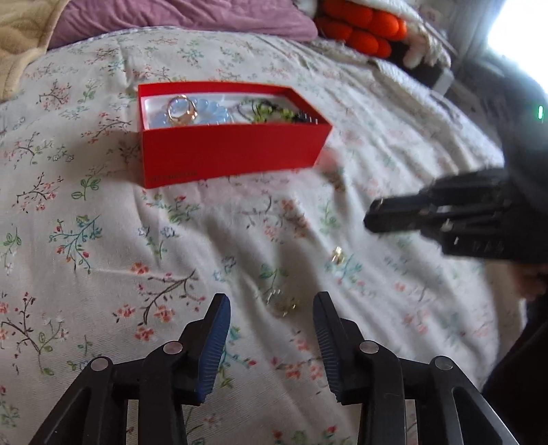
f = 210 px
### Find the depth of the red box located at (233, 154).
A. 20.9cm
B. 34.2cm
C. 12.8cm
A

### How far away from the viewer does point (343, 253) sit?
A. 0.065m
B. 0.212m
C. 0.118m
B

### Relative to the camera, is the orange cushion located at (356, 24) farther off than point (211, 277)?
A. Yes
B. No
A

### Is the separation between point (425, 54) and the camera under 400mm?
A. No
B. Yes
A

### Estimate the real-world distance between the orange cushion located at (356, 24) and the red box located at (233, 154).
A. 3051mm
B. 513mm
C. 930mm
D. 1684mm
C

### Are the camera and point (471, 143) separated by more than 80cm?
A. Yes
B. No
B

